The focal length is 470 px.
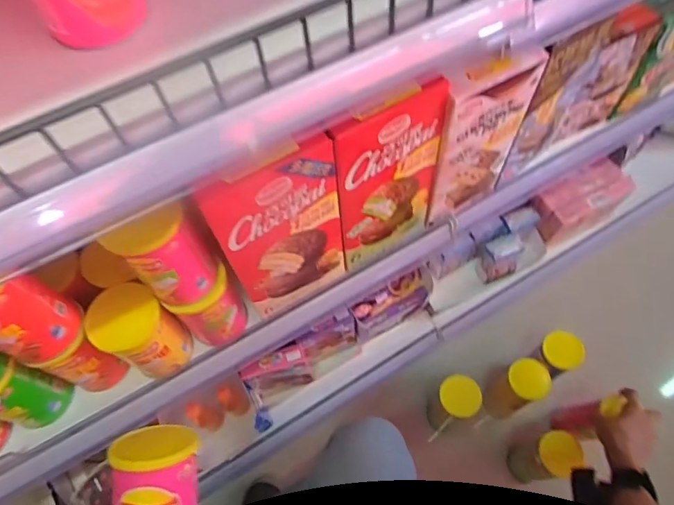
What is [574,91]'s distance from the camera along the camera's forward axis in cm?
55.5

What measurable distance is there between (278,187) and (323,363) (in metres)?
0.55

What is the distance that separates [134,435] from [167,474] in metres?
0.04

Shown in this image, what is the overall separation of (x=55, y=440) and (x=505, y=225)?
778 millimetres

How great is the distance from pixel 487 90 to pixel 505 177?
0.22 metres

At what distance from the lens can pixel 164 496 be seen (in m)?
0.38

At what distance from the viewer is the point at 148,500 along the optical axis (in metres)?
0.37

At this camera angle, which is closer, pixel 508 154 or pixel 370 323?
pixel 508 154

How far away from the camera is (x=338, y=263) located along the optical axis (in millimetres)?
546

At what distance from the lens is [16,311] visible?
373 millimetres

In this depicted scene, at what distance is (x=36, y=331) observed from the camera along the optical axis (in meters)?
0.40

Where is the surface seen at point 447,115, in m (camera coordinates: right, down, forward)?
(0.101, -0.125, 0.428)

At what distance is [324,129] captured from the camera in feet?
1.19

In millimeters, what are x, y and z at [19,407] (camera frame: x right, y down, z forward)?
(-315, 154, 464)

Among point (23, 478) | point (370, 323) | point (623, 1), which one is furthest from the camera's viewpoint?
point (370, 323)

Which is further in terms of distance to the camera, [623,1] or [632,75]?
[632,75]

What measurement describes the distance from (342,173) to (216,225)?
12.0cm

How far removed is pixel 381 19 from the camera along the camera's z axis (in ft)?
0.99

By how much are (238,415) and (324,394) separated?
0.17 metres

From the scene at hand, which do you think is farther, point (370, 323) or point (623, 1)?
point (370, 323)

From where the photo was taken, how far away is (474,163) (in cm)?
51.3

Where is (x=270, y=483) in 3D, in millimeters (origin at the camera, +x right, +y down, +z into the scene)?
(-137, 476, 965)

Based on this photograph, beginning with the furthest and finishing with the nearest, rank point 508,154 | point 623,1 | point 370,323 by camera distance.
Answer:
point 370,323, point 508,154, point 623,1
